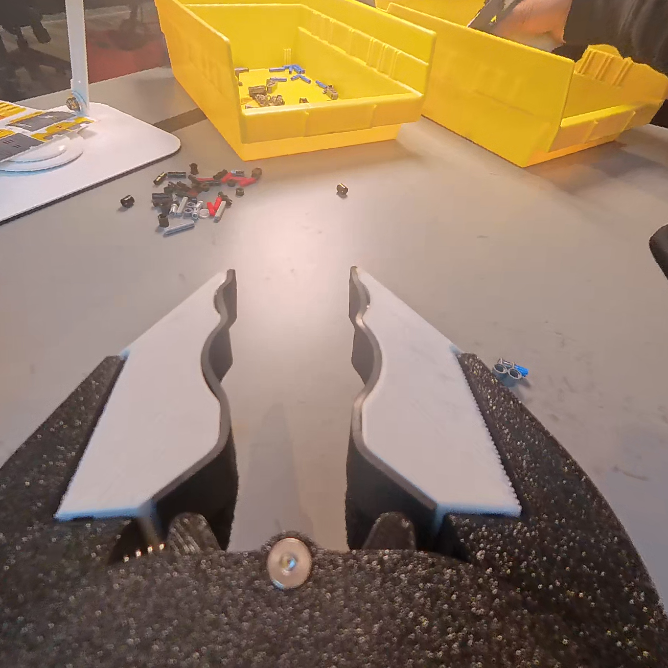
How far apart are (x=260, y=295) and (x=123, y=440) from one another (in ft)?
0.632

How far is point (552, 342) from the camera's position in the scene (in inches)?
10.50

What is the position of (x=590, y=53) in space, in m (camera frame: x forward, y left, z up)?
(0.498, -0.312, 0.346)

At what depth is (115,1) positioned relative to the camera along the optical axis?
1.527m

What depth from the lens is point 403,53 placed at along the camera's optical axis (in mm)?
407

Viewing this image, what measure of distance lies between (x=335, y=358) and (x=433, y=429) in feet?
0.512

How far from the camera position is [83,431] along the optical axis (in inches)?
2.82

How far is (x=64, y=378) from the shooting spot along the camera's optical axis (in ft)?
0.649

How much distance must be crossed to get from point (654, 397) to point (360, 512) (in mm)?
192

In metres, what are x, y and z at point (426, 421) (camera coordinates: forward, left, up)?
(0.080, -0.018, -0.017)

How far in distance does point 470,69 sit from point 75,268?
17.18 inches

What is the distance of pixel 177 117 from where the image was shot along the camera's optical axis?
0.424 m

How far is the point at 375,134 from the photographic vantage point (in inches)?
16.78

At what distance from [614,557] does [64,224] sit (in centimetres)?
34.6

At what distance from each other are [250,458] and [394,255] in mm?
189

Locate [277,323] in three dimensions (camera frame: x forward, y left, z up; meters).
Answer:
(0.245, 0.036, 0.007)

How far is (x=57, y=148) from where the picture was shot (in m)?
0.325

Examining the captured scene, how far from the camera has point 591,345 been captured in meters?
0.270
